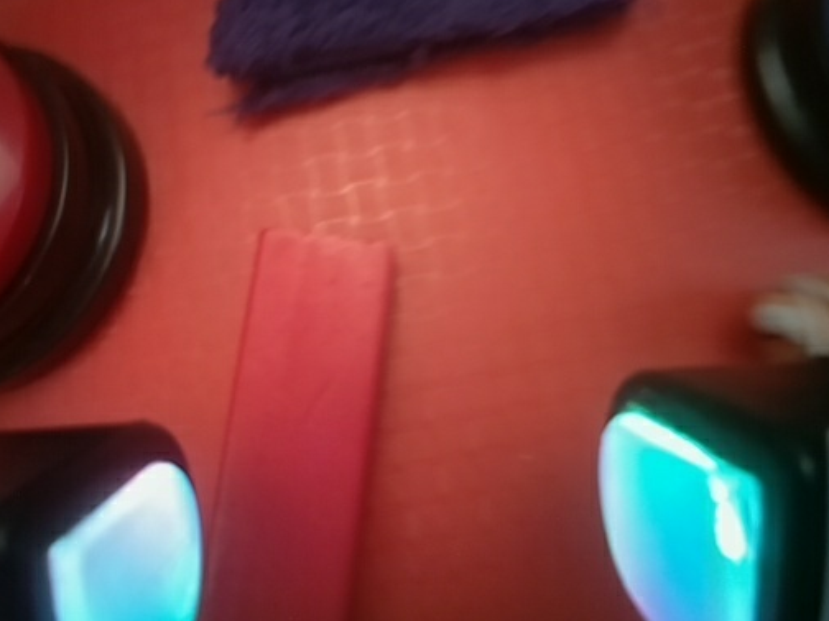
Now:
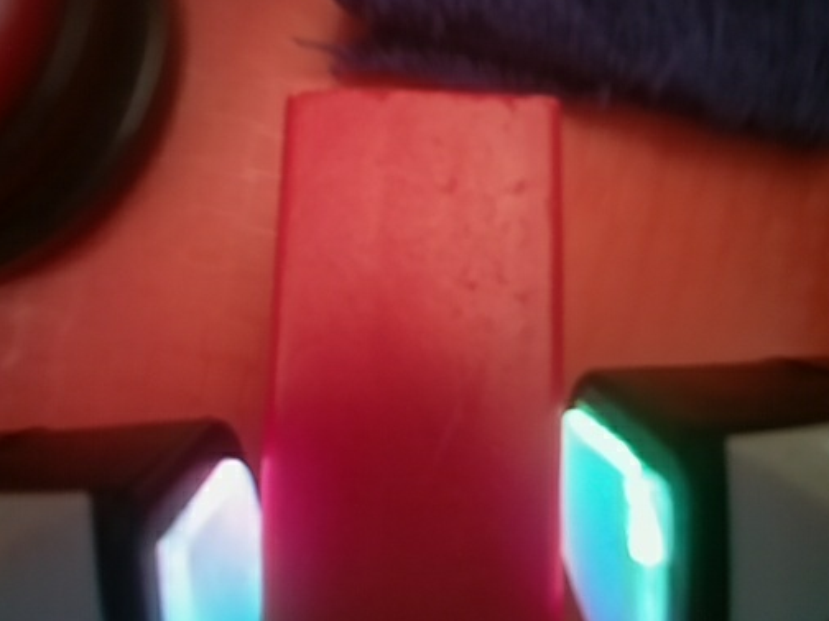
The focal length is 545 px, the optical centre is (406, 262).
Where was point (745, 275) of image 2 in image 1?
[595, 129]
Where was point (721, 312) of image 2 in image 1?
[589, 163]
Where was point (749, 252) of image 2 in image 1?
[590, 112]
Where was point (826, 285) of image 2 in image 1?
[665, 109]
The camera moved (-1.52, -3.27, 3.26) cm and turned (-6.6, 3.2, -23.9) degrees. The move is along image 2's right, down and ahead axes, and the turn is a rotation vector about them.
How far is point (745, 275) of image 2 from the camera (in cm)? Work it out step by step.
Match in image 1: (595, 129)
Lens distortion: too large to triangulate
Estimated depth: about 11.3 cm
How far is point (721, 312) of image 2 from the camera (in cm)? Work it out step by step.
Match in image 1: (589, 163)
Lens distortion: too large to triangulate
Estimated depth: about 11.2 cm
